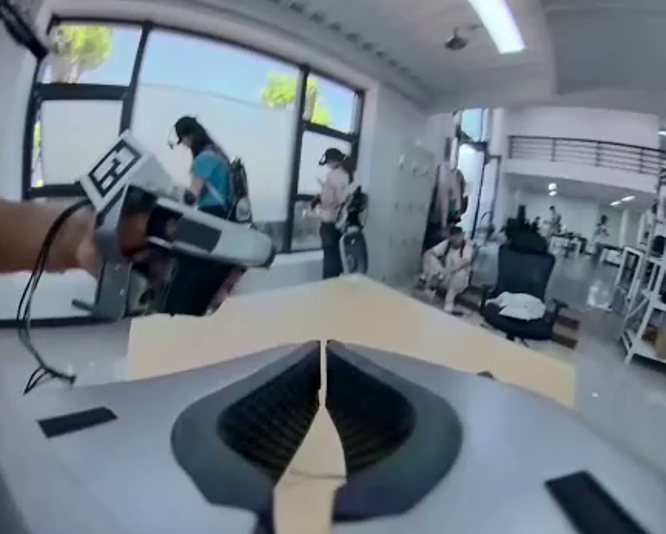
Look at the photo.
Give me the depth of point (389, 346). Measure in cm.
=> 66.9 centimeters
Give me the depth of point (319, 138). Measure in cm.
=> 253.4 centimeters
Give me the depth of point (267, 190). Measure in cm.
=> 245.8 centimeters
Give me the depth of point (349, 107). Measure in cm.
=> 266.3 centimeters
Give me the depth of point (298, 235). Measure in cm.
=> 288.2 centimeters
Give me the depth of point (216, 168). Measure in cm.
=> 134.0 centimeters
